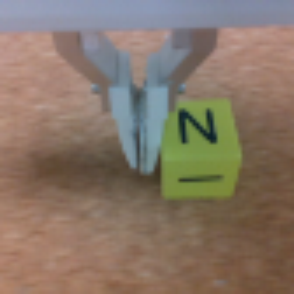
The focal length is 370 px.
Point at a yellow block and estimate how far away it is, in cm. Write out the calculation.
Pixel: (201, 152)
Endpoints: (201, 103), (201, 197)
Size in the image = 197 - 103 = 94 px
True size ≈ 4.6 cm
Distance from the camera = focal length · true size / size in the image = 370 · 4.6 / 94 = 18.1 cm
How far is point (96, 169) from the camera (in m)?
0.193
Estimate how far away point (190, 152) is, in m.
0.174
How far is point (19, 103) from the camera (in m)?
0.221
